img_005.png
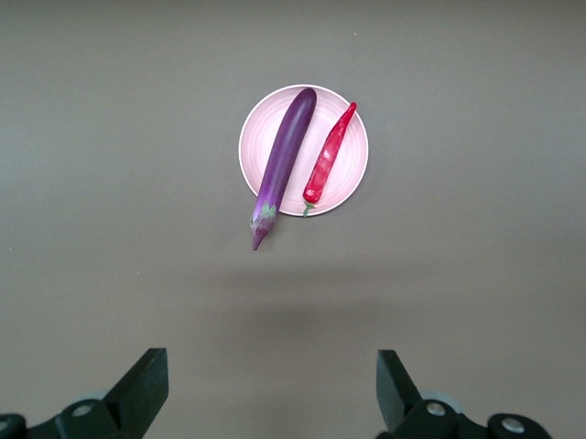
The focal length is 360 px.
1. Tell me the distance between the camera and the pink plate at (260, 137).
Around 55.0 cm.
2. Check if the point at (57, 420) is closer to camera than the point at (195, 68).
Yes.
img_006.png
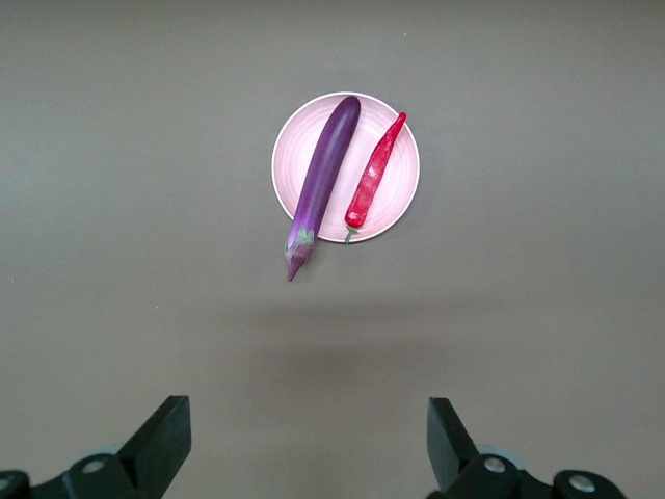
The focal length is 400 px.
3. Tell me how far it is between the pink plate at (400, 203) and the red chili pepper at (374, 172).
Around 5.6 cm.
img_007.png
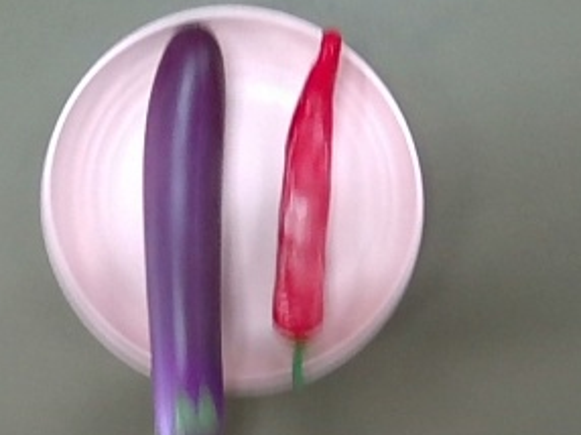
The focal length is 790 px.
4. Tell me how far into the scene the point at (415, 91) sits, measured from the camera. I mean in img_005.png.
Around 54.2 cm.
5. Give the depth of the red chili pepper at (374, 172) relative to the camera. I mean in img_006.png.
Around 52.0 cm.
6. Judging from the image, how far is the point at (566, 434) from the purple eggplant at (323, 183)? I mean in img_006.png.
Around 49.6 cm.
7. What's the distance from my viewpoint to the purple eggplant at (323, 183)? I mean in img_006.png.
Around 51.3 cm.
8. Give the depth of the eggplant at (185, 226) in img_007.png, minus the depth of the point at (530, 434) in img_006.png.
-18.9 cm.
